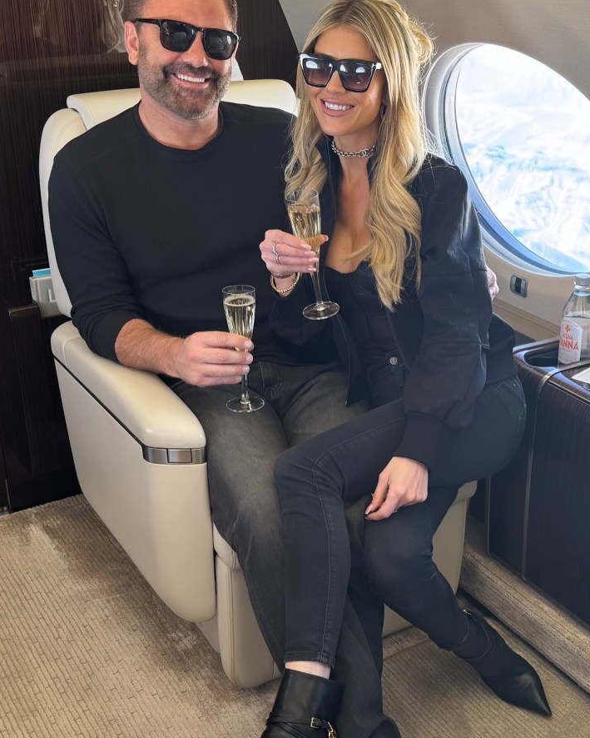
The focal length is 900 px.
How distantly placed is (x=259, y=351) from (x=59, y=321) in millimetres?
760

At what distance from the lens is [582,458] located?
2.10 meters

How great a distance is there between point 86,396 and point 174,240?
1.51 ft

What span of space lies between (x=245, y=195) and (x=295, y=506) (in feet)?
2.95

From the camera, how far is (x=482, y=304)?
80.7 inches

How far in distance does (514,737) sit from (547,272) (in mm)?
1258

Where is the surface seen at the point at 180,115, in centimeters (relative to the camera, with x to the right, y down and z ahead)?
(-29, -64, 229)

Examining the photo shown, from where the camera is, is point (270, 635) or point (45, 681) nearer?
point (270, 635)

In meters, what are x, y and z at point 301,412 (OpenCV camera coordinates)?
(0.02, 0.11, 2.26)

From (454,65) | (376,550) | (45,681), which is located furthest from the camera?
(454,65)

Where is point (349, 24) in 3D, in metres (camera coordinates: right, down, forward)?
(0.12, -0.76, 2.00)

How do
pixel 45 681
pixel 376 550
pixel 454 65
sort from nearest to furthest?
1. pixel 376 550
2. pixel 45 681
3. pixel 454 65

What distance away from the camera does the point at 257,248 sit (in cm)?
240

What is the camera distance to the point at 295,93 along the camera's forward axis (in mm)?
2818

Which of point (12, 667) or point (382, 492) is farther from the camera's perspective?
point (12, 667)

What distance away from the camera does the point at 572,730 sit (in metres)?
2.06

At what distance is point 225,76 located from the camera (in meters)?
2.32

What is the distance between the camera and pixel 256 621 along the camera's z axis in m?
2.08

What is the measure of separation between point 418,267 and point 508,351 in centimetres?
30

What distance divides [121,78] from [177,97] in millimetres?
570

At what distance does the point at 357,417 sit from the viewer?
2.04 meters

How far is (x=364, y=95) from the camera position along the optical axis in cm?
202
